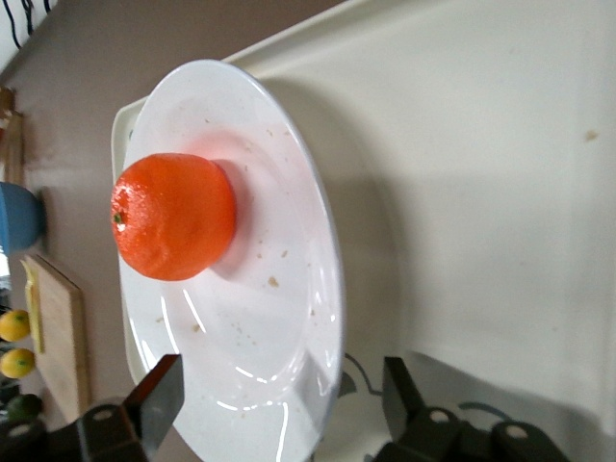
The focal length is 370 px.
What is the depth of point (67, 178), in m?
0.512
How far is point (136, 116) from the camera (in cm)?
32.2
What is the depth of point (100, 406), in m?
0.112
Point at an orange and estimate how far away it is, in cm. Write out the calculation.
Position in the image: (171, 199)
Edges: (173, 153), (173, 279)
Span in pixels = 279 - 153 = 126 px
True span ≈ 6.8 cm
Depth = focal length · true span / span in pixels = 370 · 6.8 / 126 = 20.0 cm
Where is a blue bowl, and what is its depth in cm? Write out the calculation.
Position in the image: (22, 212)
Edges: (22, 187), (22, 249)
Span in pixels = 249 - 187 = 62 px
True span ≈ 10.6 cm
Depth = focal length · true span / span in pixels = 370 · 10.6 / 62 = 63.3 cm
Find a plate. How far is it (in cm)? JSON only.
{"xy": [255, 324], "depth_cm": 21.1}
